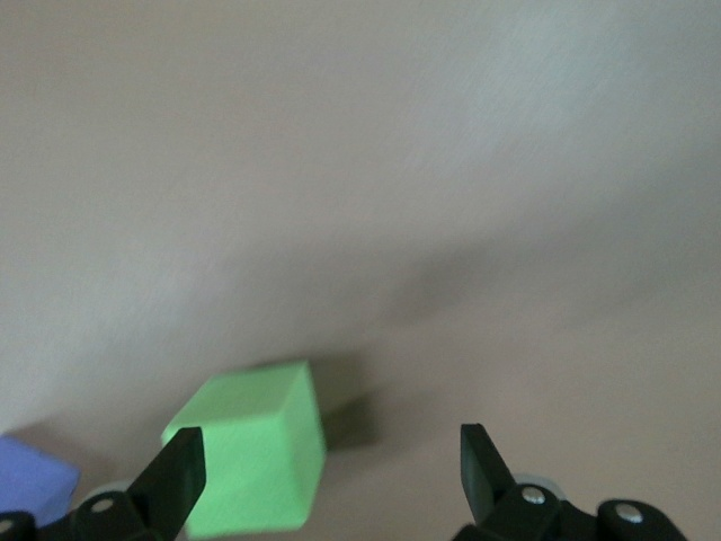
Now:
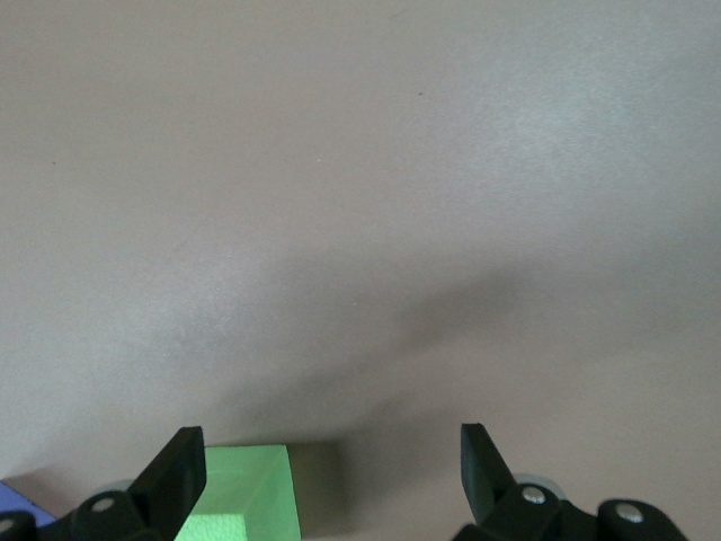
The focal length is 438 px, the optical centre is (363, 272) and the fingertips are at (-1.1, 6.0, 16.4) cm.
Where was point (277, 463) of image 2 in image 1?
[298, 383]
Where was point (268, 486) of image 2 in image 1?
[295, 399]
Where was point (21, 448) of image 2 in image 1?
[24, 397]
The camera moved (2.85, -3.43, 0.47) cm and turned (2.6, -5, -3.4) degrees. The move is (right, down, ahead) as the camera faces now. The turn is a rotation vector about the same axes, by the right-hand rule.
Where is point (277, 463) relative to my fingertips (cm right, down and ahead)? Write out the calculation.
In image 1: (298, 383)
Lens distortion: small
With the camera's turn undone = (298, 383) rotated by (-2.6, 5, 3.4) degrees = (329, 400)
Disparity in y = 400 − 463 = -63 px
Pixels from centre = 400 − 272 = 128 px
Depth = (focal length × move down − pixels from centre × move ahead) ÷ disparity = (438 × (-3.43) − 128 × 0.47) ÷ (-63) = (-1502.34 − 60.16) ÷ (-63) = -1562.5 ÷ (-63) = 24.8 cm
Right of the camera = (x − centre x) × depth ÷ focal length = (277 − 363) × 24.8 ÷ 438 = -4.9 cm
Down from the camera = (y − centre y) × depth ÷ focal length = (463 − 272) × 24.8 ÷ 438 = 10.8 cm
From the fingertips = (right, down, depth) − fingertips = (-4.9, 10.8, 24.8) − (-1.1, 6.0, 16.4) = (-3.8, 4.8, 8.4) cm
If I closed now, would that point be between the fingertips? no
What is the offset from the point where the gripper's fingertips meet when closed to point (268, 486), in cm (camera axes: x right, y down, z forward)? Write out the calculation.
In image 1: (295, 399)
Lens distortion: small
With the camera's turn undone = (295, 399) rotated by (-2.6, 5, 3.4) degrees = (325, 416)
Disparity in y = 416 − 486 = -70 px
Pixels from centre = 416 − 272 = 144 px
Depth = (focal length × move down − pixels from centre × move ahead) ÷ disparity = (438 × (-3.43) − 144 × 0.47) ÷ (-70) = (-1502.34 − 67.68) ÷ (-70) = -1570.02 ÷ (-70) = 22.4 cm
Right of the camera ≈ -4.9 cm
Down from the camera ≈ 11.1 cm
From the fingertips = (right, down, depth) − fingertips = (-4.9, 11.1, 22.4) − (-1.1, 6.0, 16.4) = (-3.8, 5.1, 6.0) cm
If I closed now, would that point be between the fingertips? no
